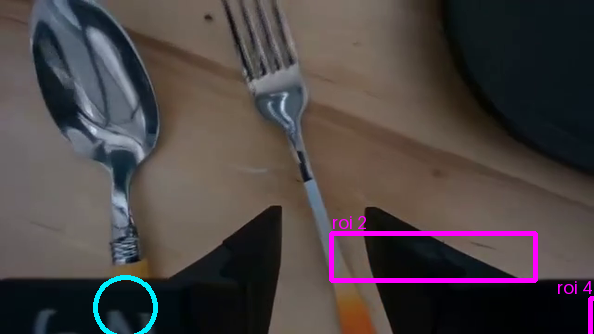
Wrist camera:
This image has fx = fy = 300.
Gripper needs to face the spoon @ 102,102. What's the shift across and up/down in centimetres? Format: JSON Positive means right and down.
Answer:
{"right_cm": -8.2, "down_cm": -4.1}
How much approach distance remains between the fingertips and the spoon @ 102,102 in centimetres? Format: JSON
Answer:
{"result_cm": 1.4}
